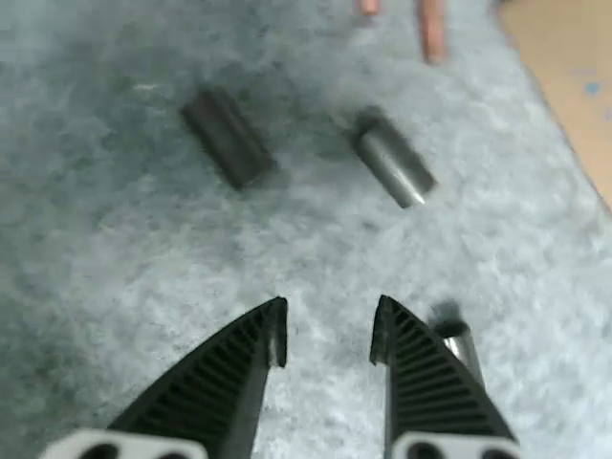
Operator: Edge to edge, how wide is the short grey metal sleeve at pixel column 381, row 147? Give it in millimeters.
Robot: 19 mm
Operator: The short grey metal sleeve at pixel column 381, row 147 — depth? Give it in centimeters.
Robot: 16.3 cm
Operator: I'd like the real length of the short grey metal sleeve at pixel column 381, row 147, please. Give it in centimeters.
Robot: 4.2 cm
